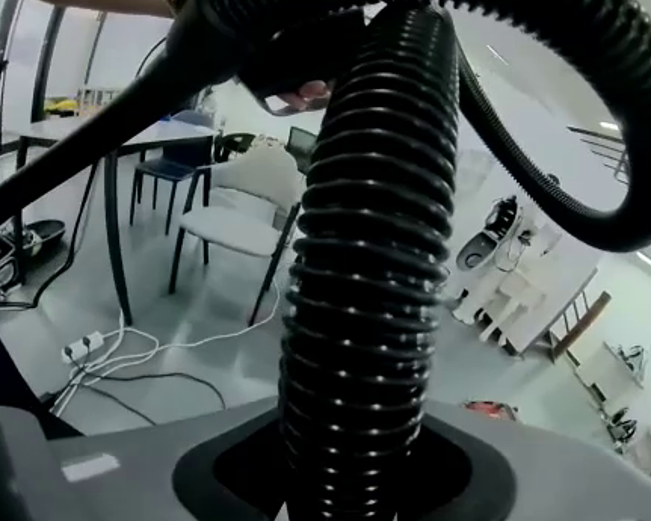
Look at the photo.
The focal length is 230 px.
Question: depth from camera for point column 283, row 286
[A] 0.49 m
[B] 0.86 m
[C] 0.28 m
[D] 1.53 m
Answer: [D] 1.53 m

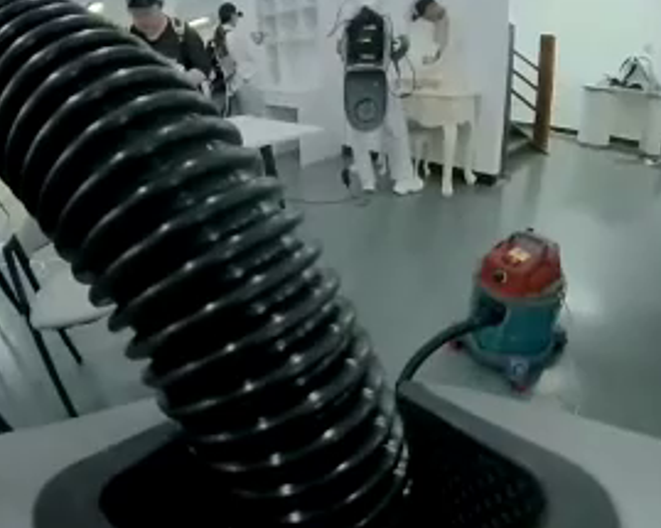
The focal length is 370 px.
Question: depth from camera for point column 399, row 202
[A] 2.69 m
[B] 0.73 m
[C] 1.40 m
Answer: [A] 2.69 m

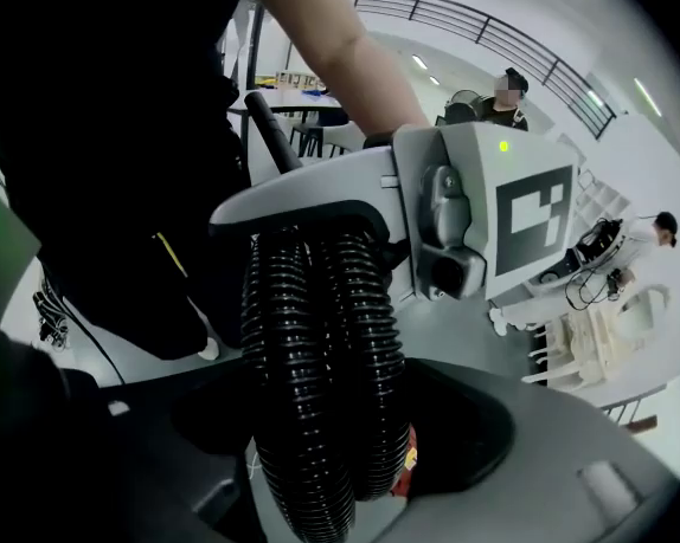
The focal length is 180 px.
Question: depth from camera for point column 487, row 362
[A] 0.34 m
[B] 1.12 m
[C] 0.62 m
Answer: [B] 1.12 m

